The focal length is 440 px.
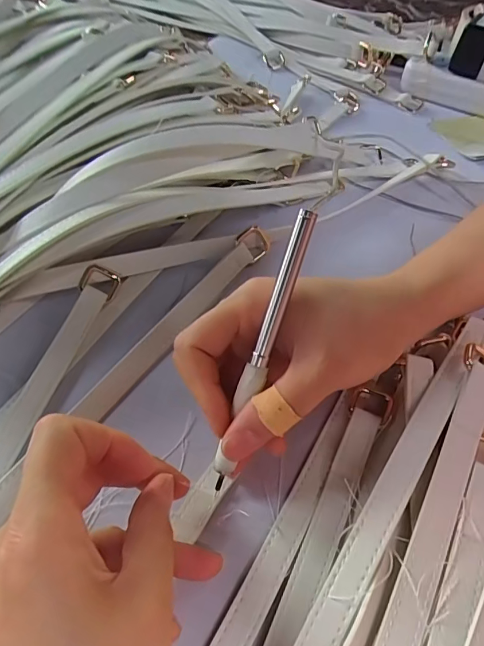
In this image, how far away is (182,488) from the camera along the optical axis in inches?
8.01

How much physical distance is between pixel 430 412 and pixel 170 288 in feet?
0.60

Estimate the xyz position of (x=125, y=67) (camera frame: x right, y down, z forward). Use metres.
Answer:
(-0.099, -0.219, 0.379)

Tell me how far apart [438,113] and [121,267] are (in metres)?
0.38

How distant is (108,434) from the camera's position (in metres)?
0.17

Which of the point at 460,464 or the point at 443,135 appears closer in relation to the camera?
the point at 460,464

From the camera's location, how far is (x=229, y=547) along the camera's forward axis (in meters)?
0.21

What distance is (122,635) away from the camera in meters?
0.13

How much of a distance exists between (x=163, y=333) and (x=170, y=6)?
0.58 m

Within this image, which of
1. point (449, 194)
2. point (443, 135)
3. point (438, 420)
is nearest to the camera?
point (438, 420)

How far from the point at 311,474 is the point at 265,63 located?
1.588 ft

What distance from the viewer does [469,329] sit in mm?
265

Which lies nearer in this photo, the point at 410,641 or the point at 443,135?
the point at 410,641

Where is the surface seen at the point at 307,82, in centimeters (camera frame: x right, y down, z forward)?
(7.2, -26.3, 48.4)

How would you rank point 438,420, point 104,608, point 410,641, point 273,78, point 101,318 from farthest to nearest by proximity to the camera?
point 273,78
point 101,318
point 438,420
point 410,641
point 104,608

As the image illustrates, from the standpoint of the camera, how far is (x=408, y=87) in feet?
1.52

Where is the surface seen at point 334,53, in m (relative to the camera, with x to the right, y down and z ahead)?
(0.107, -0.311, 0.510)

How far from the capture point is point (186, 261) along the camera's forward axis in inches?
12.27

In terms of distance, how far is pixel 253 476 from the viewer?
0.23m

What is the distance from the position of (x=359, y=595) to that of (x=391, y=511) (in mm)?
36

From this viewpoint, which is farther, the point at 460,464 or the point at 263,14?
the point at 263,14

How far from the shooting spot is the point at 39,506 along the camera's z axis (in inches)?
5.48

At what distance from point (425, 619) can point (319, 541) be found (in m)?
0.05
